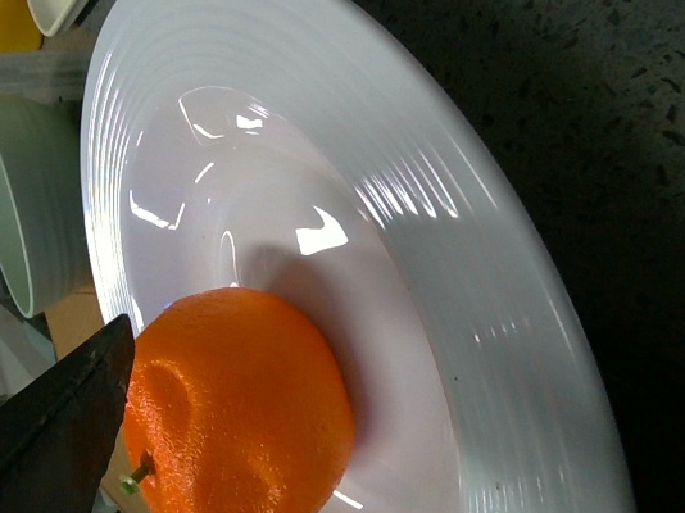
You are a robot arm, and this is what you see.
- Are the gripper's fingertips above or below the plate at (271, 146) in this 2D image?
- below
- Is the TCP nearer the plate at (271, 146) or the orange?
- the orange
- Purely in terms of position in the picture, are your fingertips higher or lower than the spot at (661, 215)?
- lower
